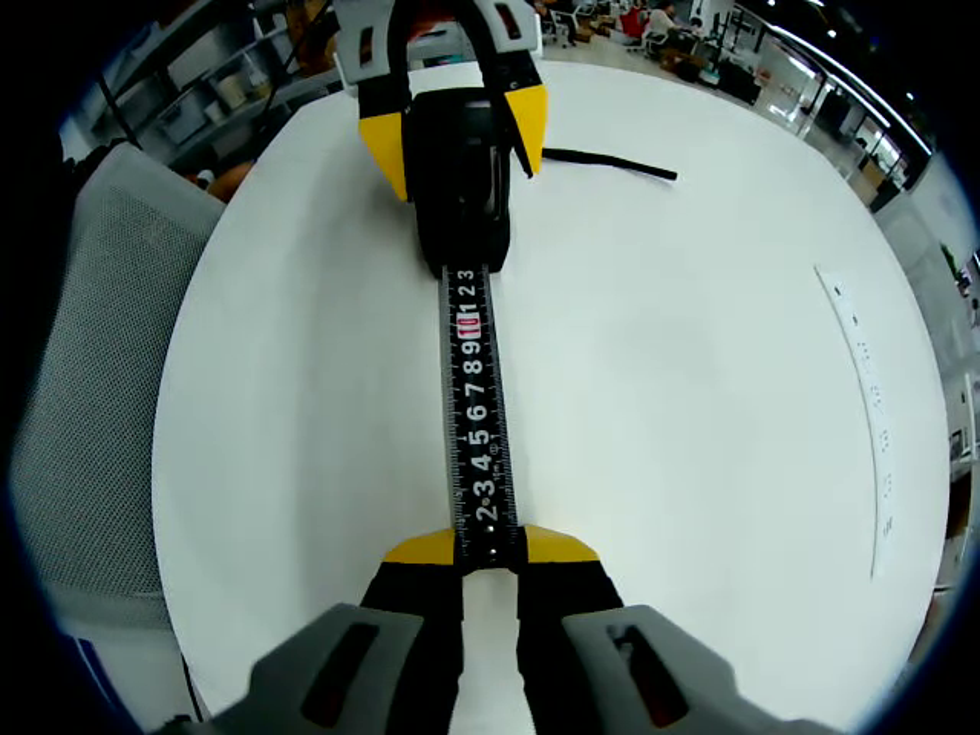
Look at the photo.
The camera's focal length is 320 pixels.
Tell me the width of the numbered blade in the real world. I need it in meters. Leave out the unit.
0.023

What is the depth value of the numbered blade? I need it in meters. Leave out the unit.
0.113

